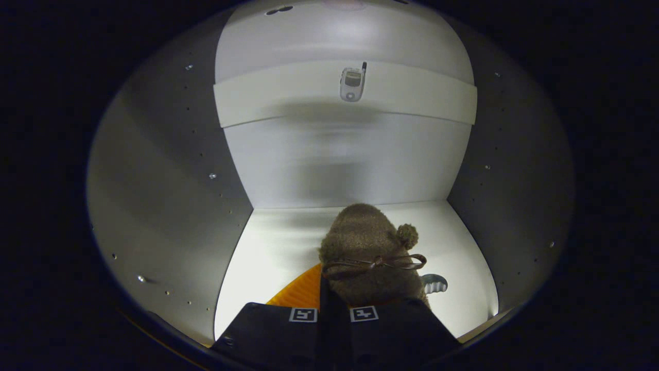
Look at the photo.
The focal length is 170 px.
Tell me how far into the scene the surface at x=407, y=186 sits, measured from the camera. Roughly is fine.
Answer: 22 centimeters
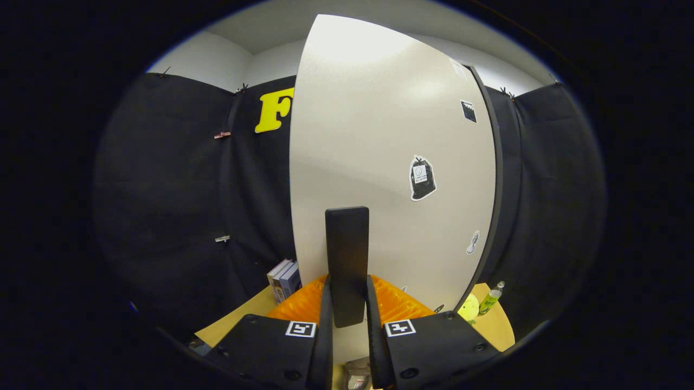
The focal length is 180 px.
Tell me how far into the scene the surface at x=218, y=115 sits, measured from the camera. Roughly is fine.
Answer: 69 centimeters
